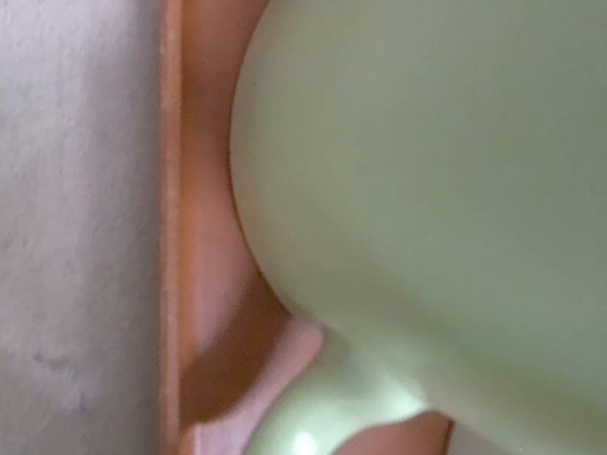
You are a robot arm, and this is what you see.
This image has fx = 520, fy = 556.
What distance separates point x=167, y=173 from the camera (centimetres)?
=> Maybe 8.3 cm.
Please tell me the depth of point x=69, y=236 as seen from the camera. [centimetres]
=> About 8.4 cm.
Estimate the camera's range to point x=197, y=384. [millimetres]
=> Close to 95 mm.
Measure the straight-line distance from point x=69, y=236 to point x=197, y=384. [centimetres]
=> My estimate is 3.5 cm.
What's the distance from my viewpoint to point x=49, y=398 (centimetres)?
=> Around 8.5 cm.
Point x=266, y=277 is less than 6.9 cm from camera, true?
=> no
